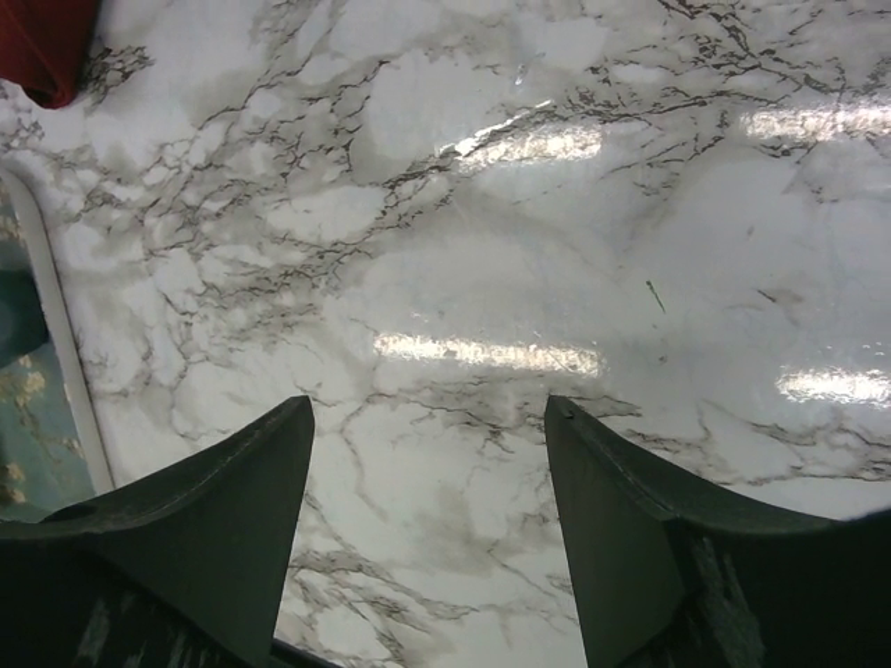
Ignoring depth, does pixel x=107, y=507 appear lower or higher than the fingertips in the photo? Lower.
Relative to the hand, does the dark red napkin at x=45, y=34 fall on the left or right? Left.
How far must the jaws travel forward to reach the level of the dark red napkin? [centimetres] 23.0 centimeters.
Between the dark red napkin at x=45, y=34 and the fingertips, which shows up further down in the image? The fingertips.
